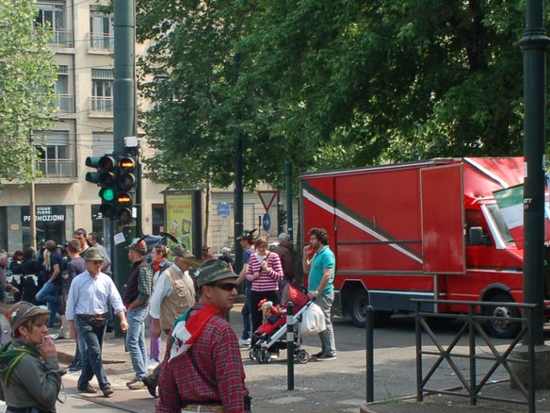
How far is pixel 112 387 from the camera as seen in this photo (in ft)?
48.8

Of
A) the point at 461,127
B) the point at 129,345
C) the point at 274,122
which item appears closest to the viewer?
the point at 129,345

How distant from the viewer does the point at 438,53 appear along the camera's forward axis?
24232 millimetres

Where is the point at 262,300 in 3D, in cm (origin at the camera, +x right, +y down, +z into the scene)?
(-18, 134, 1713)

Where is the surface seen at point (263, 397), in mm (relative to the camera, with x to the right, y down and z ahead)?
(-133, 2164, 13492)

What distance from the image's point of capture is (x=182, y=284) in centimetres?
1356

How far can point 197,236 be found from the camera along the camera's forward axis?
134 ft

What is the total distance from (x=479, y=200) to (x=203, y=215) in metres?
38.5

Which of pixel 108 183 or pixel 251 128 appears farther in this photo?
pixel 251 128

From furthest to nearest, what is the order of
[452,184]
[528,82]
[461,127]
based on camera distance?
[461,127]
[452,184]
[528,82]

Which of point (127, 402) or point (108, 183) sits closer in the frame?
point (127, 402)

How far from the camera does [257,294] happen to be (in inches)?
675

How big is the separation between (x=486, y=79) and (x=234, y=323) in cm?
735

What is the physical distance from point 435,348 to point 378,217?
997 centimetres

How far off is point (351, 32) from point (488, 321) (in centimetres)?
1321

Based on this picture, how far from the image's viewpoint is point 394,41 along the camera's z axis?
23.1 m

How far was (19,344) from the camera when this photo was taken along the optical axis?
6.34 meters

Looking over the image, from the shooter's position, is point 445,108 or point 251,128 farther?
point 251,128

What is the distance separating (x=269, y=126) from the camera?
30009 millimetres

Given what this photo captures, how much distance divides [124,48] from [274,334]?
4.68 m

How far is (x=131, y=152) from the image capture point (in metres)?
17.6

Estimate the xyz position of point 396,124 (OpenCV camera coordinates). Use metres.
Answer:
(2.53, -1.70, 25.63)

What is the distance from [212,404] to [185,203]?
82.1 feet
